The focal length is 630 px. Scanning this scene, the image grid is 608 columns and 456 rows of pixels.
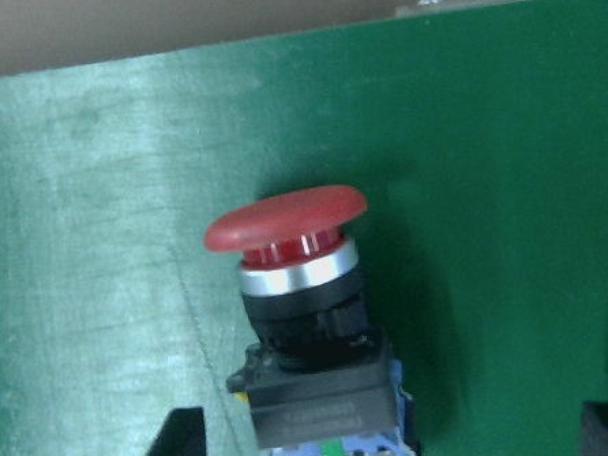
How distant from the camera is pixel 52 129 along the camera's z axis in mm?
180

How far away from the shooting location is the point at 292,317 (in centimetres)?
15.1

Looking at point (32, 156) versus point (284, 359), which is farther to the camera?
point (32, 156)

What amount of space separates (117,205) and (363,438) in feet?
0.299

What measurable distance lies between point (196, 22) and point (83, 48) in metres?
0.046

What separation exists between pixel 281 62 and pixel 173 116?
0.033m

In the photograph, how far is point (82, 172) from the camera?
0.594 ft

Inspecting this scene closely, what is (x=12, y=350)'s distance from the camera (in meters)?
0.192

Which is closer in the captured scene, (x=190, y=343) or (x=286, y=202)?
(x=286, y=202)

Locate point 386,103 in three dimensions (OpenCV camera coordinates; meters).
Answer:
(0.022, -0.033, 0.164)

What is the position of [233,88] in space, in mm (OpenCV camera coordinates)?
(-19, -38, 170)

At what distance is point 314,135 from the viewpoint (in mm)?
169

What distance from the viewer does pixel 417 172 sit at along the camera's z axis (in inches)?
6.52

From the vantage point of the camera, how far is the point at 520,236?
16.4 centimetres

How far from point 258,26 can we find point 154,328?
11.8 centimetres

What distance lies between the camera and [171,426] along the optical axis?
0.456 feet

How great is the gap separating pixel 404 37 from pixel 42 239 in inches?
4.56

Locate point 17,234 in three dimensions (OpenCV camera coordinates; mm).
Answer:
(-82, 2, 187)

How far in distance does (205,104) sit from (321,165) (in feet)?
0.117

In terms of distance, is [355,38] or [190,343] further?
[190,343]

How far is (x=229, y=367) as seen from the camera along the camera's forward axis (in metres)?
0.182
